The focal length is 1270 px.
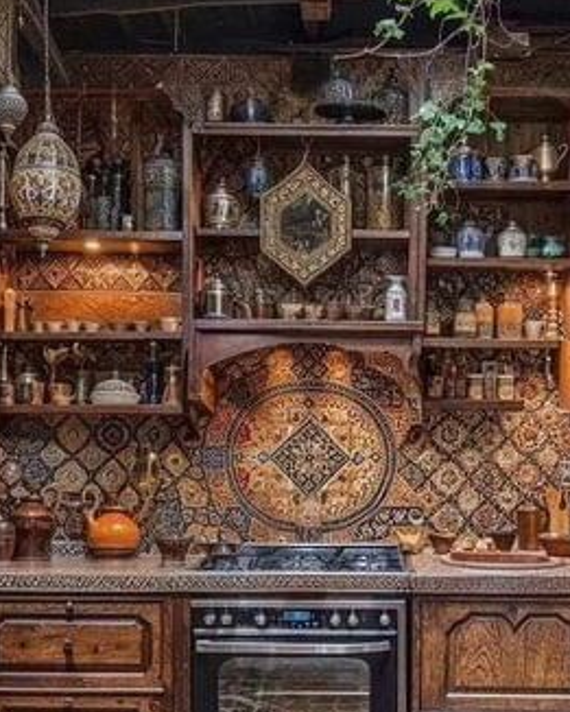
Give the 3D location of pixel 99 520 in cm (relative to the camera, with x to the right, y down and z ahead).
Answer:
(-80, 72, 549)

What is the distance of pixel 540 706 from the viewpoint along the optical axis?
4.88 metres

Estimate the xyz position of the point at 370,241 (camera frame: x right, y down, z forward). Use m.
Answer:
(0.38, -0.51, 5.71)

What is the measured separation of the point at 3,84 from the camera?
481cm

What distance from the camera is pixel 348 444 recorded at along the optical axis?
5802 mm

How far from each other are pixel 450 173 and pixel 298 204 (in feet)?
2.24

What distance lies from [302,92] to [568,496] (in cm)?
219

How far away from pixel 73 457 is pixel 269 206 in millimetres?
1463

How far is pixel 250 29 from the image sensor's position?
18.7 ft

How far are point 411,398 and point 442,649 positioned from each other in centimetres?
125

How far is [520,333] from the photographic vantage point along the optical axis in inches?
223

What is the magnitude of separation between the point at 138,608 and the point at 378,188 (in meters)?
2.12

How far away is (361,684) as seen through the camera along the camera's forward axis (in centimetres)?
493

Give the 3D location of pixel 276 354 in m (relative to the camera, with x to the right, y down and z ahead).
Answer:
(-0.04, 0.00, 5.84)

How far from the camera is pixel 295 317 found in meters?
5.50

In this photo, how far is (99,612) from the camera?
502cm

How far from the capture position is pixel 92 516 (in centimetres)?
562

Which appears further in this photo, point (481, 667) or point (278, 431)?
point (278, 431)

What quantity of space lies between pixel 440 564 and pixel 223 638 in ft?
3.19
